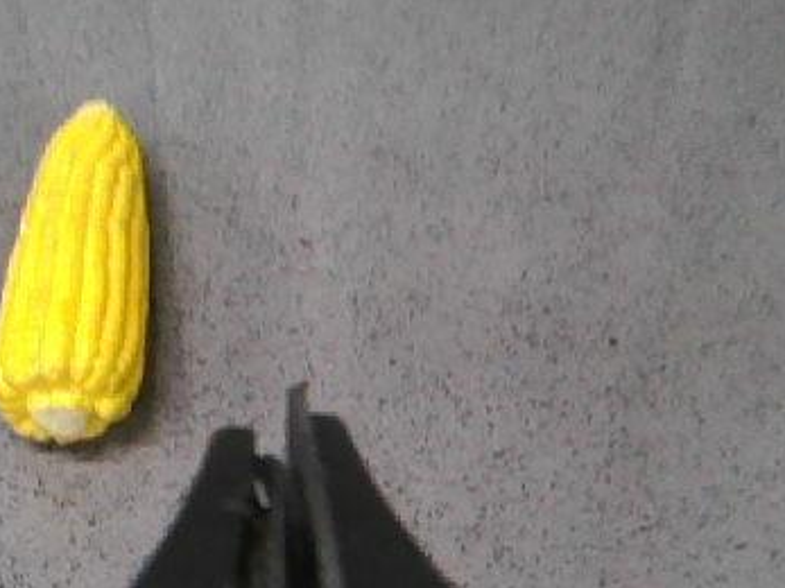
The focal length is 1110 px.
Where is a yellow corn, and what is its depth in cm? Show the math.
Location: (68, 342)
Opposite edges: (8, 267), (148, 276)
Apparent size = √((148 − 8)² + (276 − 267)²) = 140 px
Actual size ≈ 4.9 cm
Distance = focal length × actual size ÷ apparent size = 1110 × 4.9 ÷ 140 = 38.9 cm
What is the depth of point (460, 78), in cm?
56.1
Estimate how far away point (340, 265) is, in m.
0.451
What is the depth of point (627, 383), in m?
0.400
